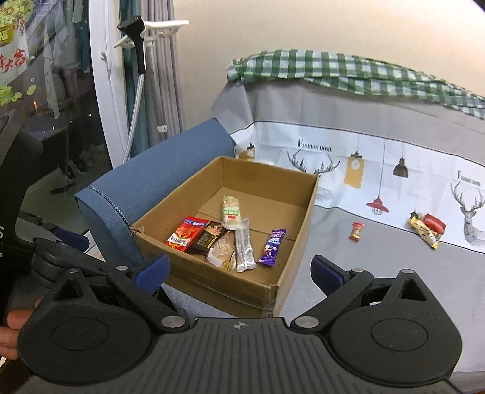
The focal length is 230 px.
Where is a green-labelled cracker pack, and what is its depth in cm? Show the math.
Location: (231, 212)
Edge pixels: (222, 212), (240, 212)
Span in pixels = 240 - 222 = 18 px
Physical span: about 4.2 cm
Distance = focal length * physical span / span in pixels = 230 * 4.2 / 18 = 53.7 cm
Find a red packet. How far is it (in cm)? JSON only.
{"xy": [186, 233], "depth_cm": 48.7}
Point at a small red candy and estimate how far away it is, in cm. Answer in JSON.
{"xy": [356, 232], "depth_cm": 52.5}
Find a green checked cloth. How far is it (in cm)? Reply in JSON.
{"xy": [349, 74], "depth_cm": 62.3}
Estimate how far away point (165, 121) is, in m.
1.07
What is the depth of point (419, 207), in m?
0.56
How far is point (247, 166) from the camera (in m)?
0.60
